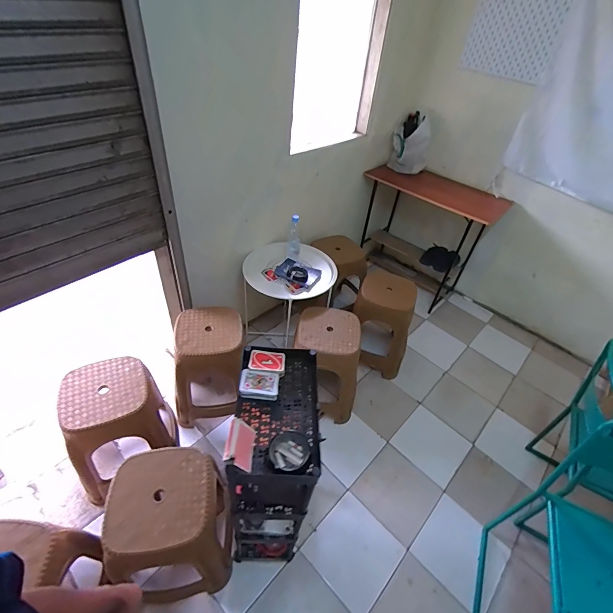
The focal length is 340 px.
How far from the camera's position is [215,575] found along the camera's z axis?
1.088 m

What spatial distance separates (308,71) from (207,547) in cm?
190.2

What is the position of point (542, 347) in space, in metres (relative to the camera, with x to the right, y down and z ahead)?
(1.478, 0.257, 2.160)

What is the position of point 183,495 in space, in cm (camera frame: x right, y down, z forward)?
(-34.4, 52.7, 96.3)

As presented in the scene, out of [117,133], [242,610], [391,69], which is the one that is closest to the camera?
[117,133]

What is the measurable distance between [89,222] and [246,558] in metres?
1.247

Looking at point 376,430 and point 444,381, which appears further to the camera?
point 444,381

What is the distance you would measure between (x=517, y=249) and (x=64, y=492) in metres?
2.516

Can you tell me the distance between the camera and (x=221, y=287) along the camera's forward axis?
163.0cm

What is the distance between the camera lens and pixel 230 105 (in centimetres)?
118.8

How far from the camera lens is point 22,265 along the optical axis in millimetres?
987

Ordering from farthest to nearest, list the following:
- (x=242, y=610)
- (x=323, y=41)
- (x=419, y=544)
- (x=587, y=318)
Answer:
(x=587, y=318) → (x=323, y=41) → (x=419, y=544) → (x=242, y=610)

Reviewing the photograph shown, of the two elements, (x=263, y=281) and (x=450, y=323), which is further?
(x=450, y=323)

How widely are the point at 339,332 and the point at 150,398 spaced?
758 millimetres

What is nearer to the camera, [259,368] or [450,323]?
[259,368]

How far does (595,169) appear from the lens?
5.374ft

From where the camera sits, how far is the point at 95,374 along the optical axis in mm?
1187

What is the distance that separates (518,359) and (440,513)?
44.16 inches

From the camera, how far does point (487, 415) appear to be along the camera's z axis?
1.759 metres

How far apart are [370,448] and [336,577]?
1.633 ft

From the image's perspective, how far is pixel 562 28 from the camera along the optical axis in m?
1.498

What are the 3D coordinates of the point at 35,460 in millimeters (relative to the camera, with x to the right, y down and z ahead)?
(-1077, 612, 1371)

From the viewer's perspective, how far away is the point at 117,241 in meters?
1.158
